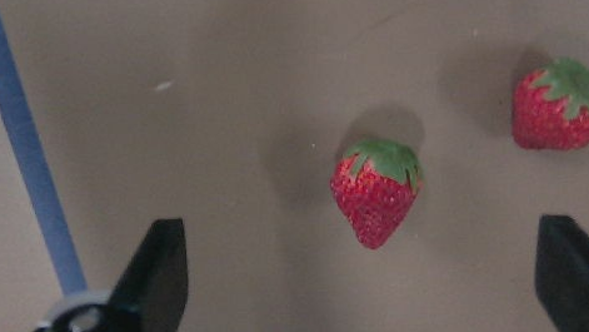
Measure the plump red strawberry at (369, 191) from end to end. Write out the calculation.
True span ~ 3.3 cm
Opposite edges: (347, 219), (405, 147)
Span in the image = sqrt((405 - 347)**2 + (219 - 147)**2) = 92 px
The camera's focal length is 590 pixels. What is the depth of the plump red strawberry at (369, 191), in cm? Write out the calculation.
Depth = focal length * true span / span in the image = 590 * 3.3 / 92 = 21.2 cm
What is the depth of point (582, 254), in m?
0.123
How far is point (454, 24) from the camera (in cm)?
20.7
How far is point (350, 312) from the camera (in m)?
0.252
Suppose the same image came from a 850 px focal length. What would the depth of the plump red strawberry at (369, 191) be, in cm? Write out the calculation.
Depth = focal length * true span / span in the image = 850 * 3.3 / 92 = 30.5 cm
